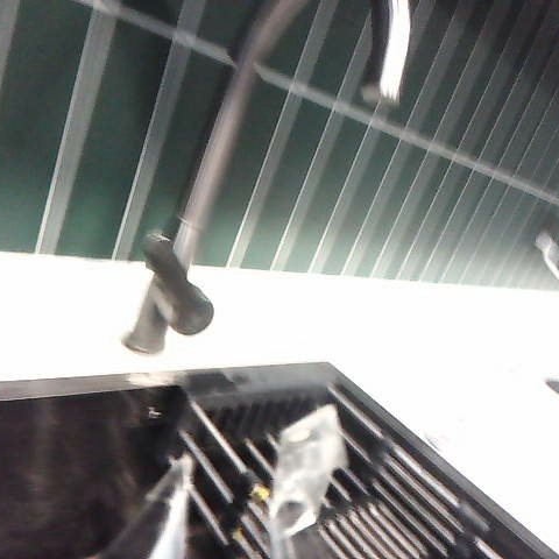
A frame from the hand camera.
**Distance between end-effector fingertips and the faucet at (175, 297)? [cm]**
36.0 cm

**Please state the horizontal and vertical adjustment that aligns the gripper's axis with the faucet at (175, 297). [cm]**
8.2 cm left / 14.9 cm down

